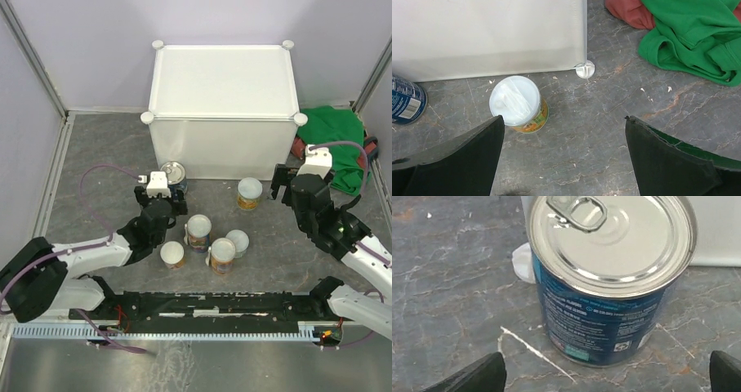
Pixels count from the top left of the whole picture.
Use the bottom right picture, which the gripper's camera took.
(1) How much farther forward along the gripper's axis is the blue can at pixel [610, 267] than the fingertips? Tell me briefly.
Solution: 47 millimetres forward.
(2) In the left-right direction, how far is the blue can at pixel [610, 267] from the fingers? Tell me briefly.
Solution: 2 millimetres right.
